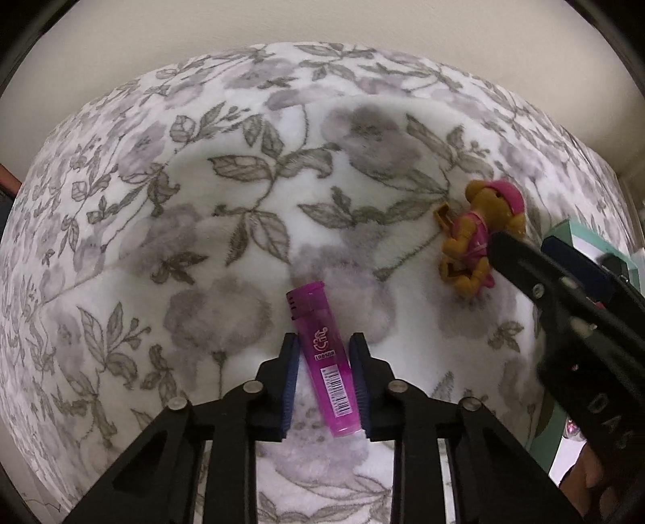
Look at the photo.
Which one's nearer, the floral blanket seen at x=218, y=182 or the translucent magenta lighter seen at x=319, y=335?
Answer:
The translucent magenta lighter.
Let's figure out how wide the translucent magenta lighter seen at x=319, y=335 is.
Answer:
~0.019m.
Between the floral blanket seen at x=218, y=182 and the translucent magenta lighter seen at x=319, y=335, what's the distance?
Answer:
~0.120m.
